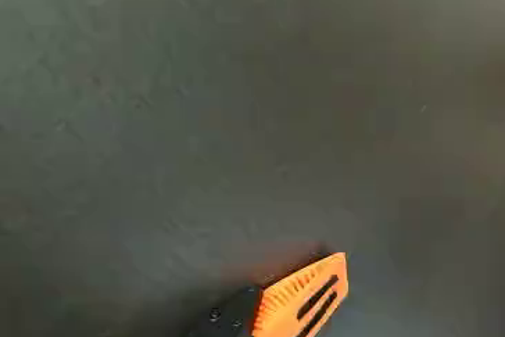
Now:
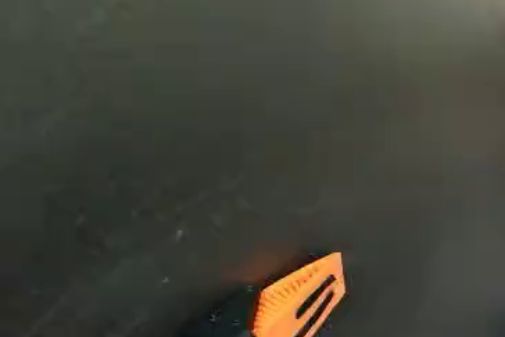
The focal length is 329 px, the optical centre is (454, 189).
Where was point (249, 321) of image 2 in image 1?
on the gripper
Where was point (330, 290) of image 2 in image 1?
on the gripper
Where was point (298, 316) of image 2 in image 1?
on the gripper
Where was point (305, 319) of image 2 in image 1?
on the gripper
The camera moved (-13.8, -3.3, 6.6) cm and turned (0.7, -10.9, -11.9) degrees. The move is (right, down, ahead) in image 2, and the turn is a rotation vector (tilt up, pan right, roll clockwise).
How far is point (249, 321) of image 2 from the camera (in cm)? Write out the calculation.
Same point in image 1: it moves with the camera, so can't triangulate
Estimated depth: about 12.3 cm
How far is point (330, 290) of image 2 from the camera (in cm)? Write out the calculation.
Same point in image 1: it moves with the camera, so can't triangulate
Estimated depth: about 18.0 cm
